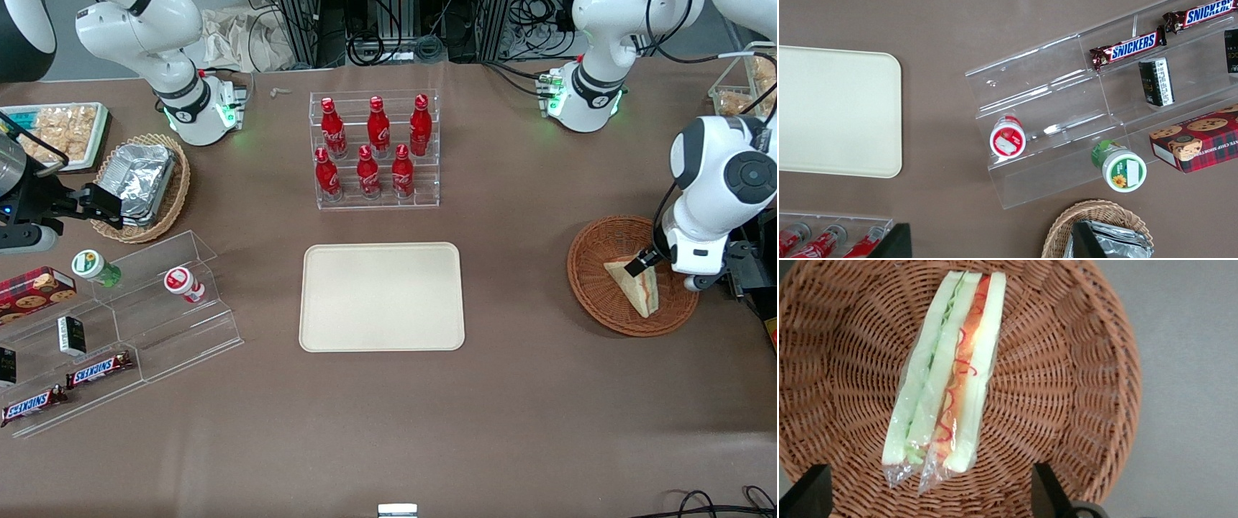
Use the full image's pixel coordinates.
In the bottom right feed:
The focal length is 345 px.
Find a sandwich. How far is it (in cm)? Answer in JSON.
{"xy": [949, 378], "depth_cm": 21.1}
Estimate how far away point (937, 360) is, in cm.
21.8
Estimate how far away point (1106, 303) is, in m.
0.235
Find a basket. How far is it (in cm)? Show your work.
Position in the image: (849, 285)
Edges: (789, 478), (1102, 278)
Apparent size = √((1102 − 789)² + (478 − 278)²) = 371 px
True size ≈ 29.2 cm
Distance = focal length × true size / apparent size = 345 × 29.2 / 371 = 27.2 cm
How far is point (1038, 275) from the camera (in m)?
0.262
